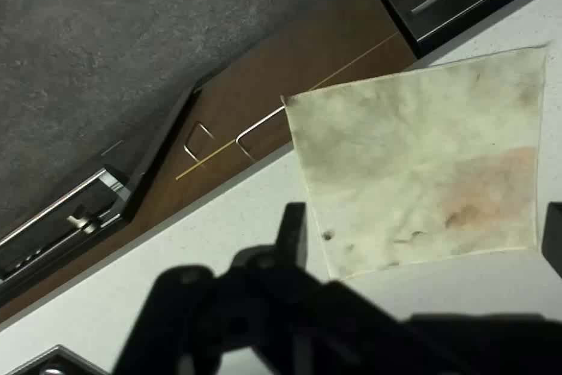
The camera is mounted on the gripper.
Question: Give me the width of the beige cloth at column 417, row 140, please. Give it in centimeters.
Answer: 28.9 cm wide.

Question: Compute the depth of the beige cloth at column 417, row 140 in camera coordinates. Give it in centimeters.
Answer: Around 52.7 cm.

